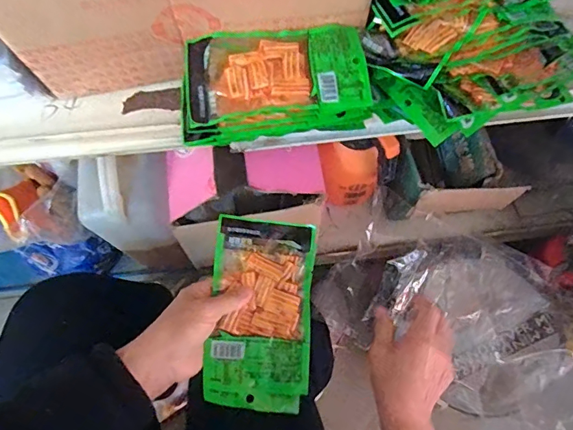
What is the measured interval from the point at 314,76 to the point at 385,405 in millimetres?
311

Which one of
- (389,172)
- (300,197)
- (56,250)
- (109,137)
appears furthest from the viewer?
(56,250)

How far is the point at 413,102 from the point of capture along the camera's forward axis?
44.2 cm

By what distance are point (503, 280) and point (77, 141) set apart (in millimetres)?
646

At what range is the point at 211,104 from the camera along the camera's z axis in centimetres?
41.1

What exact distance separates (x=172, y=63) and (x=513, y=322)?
641 mm

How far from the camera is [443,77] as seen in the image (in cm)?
43.7

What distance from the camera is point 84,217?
58.9cm

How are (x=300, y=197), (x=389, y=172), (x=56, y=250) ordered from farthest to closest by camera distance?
(x=56, y=250), (x=389, y=172), (x=300, y=197)

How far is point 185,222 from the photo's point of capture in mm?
592

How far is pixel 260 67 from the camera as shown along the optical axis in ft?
1.371

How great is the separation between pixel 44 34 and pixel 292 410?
417 millimetres

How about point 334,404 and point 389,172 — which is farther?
point 334,404

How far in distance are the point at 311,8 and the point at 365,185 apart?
0.351 m

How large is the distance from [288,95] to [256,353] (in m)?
0.248

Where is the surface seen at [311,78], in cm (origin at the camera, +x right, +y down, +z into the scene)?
(2.4, -12.4, 40.7)

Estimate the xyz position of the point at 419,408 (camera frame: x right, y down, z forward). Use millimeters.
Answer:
(123, 178, 401)

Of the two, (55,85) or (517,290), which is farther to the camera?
(517,290)

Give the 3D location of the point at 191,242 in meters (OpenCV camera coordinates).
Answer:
(-0.126, 0.038, 0.598)

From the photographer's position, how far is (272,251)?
18.17 inches

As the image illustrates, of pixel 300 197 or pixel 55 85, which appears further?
pixel 300 197

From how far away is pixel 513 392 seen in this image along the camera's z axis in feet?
2.158

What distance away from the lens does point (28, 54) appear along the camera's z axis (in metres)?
0.424
